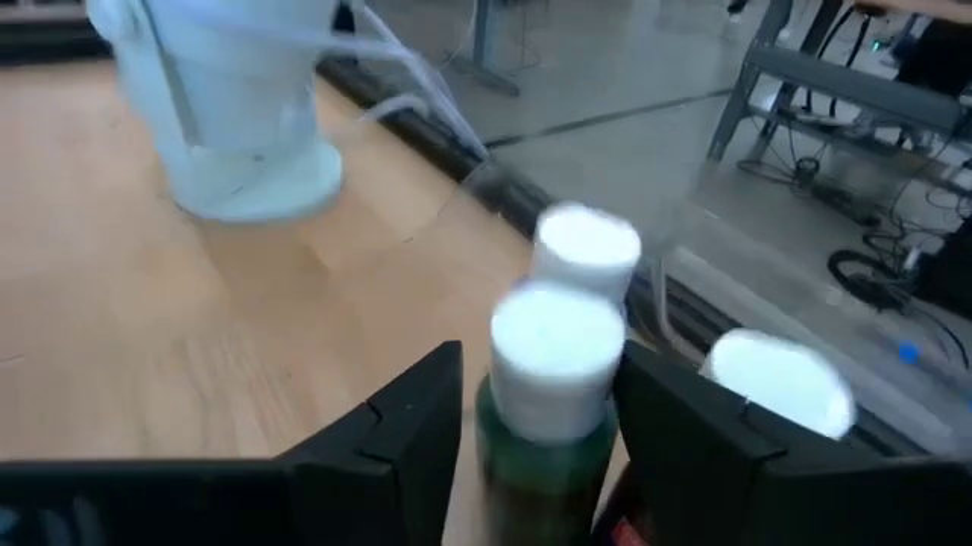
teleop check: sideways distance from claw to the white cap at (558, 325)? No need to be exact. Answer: 3 mm to the right.
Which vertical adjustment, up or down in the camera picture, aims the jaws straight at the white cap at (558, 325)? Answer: Up.
